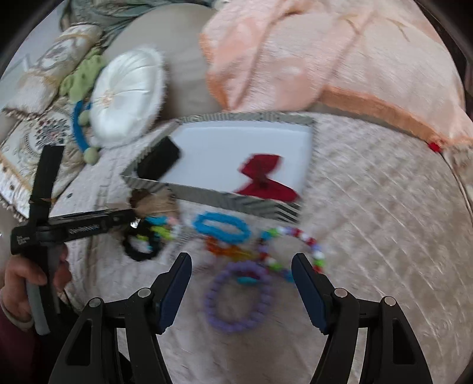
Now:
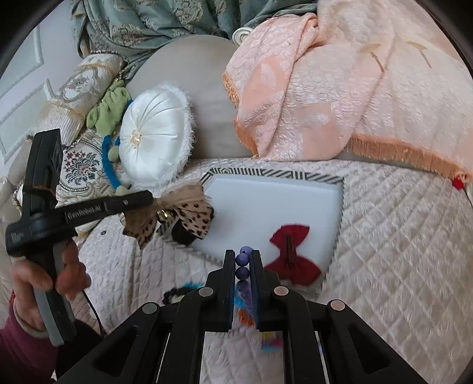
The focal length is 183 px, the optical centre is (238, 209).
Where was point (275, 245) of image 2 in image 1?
[247, 175]
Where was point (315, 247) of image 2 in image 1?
[289, 174]
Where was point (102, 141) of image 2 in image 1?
[74, 107]
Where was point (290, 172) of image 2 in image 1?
[261, 115]
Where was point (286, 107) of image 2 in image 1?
[259, 62]
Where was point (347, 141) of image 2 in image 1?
[319, 92]
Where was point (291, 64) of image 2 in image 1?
[267, 24]
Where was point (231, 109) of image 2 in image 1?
[205, 66]
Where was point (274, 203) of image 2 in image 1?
[244, 142]
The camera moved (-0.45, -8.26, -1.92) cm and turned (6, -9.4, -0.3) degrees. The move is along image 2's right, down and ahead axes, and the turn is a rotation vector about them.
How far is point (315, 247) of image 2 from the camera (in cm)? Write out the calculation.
Match in image 1: (289, 174)
Lens distortion: too large to triangulate
Depth ≈ 26.4 cm
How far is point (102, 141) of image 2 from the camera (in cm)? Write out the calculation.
Match in image 1: (74, 107)
Lens distortion: too large to triangulate
Depth ≈ 62.5 cm
